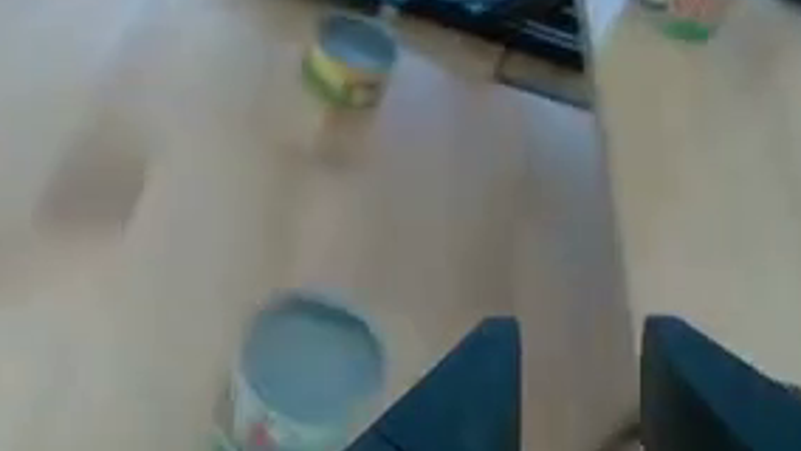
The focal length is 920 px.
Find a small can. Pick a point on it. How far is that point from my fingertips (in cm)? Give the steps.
Where the fingertips would meet: pixel (575, 355), depth ~ 11.0 cm
Small can: pixel (353, 49), depth ~ 63.8 cm
Forward = object depth - fingertip depth = 63.8 - 11.0 = 52.8 cm
Right of the fingertips ~ -10.5 cm
Down from the fingertips ~ -12.1 cm
Total distance = sqrt(forward**2 + right**2 + down**2) = sqrt(52.8**2 + (-10.5)**2 + (-12.1)**2) = 55.2 cm
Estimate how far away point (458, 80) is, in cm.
72.0
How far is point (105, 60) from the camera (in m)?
0.586
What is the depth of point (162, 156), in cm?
54.8
